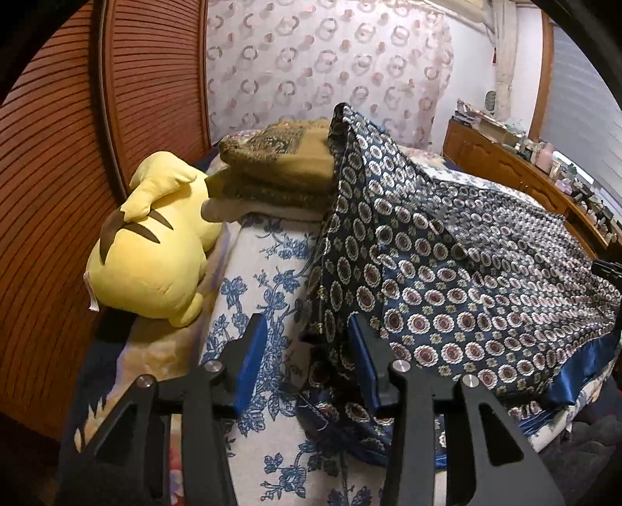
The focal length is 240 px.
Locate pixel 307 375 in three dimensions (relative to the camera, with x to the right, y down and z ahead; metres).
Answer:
(-0.001, 0.064, 0.121)

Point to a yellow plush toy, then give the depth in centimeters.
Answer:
(152,253), 31.6 centimeters

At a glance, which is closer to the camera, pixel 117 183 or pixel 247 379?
pixel 247 379

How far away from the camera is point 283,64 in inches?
56.21

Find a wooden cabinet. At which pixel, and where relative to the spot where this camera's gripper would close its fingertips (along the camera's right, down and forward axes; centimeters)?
(502, 164), offset (139.5, -71.8, 106.9)

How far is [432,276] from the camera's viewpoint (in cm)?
17.4

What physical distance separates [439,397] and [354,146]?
19.3cm

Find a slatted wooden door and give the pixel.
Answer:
(58, 164)

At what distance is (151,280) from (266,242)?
0.234m

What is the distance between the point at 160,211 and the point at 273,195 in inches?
12.06

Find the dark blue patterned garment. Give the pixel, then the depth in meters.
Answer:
[447, 265], 0.180 meters

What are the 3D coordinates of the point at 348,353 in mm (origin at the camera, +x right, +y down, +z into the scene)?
(21, 49, 118)

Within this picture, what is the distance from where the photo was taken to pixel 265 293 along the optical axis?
160 millimetres

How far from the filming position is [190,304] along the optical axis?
391 millimetres

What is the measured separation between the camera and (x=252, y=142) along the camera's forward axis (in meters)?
0.248

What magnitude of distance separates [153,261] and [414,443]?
1.250ft

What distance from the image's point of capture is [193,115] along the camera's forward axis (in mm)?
838

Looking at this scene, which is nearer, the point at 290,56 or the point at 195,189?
the point at 195,189

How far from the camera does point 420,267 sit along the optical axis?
0.178 meters

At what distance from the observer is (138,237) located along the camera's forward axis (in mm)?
310

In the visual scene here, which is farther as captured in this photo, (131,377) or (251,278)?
(131,377)

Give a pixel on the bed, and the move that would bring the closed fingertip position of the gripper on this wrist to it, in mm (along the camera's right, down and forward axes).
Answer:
[264,280], offset (-31, -19, 38)

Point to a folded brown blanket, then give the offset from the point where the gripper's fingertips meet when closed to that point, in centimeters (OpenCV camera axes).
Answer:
(280, 171), offset (-2.3, -10.8, 6.1)
